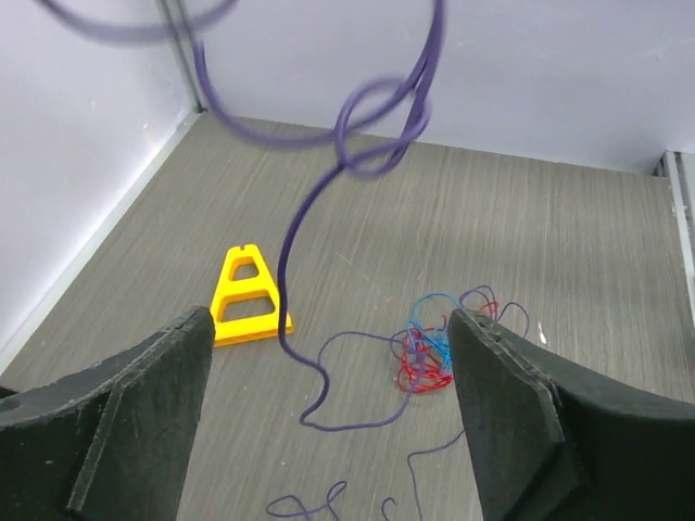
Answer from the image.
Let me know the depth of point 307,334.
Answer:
20 inches
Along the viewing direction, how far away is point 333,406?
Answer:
18 inches
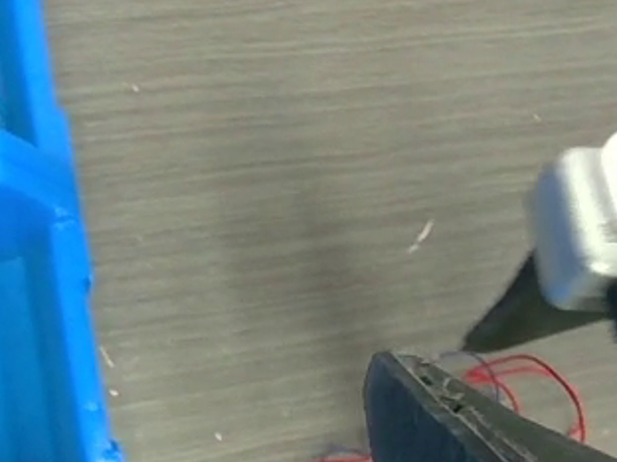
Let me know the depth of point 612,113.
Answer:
22 inches
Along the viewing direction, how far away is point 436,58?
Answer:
21 inches
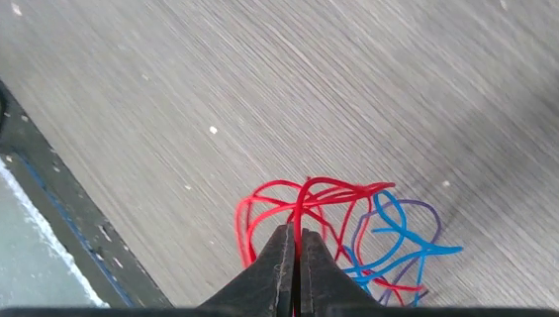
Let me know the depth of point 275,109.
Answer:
11 inches
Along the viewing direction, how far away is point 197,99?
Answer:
13 inches
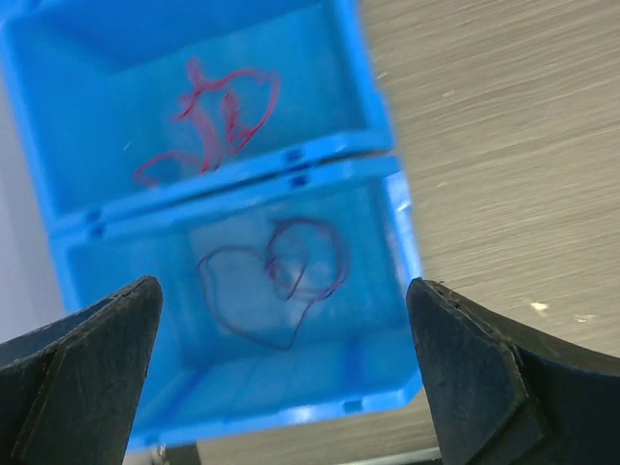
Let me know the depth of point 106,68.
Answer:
14 inches
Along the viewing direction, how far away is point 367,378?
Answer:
11 inches
